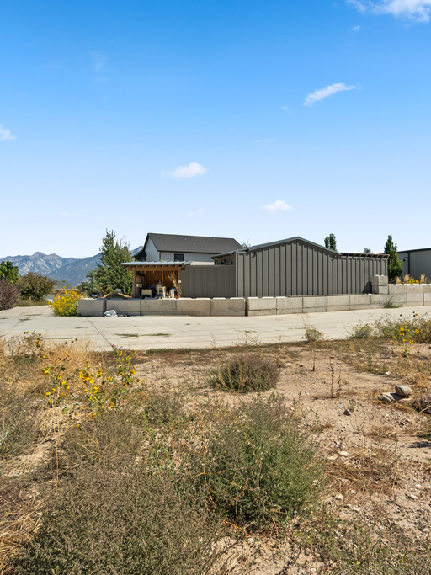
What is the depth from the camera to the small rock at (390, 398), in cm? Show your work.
Edges: (379, 394), (405, 398)
Actual size across the view: about 34.7 cm
Apparent size = sqrt((405 - 379)^2 + (398 - 394)^2) = 26 px
Focal length: about 330 px
Depth = focal length * actual size / apparent size = 330 * 34.7 / 26 = 440.4 cm
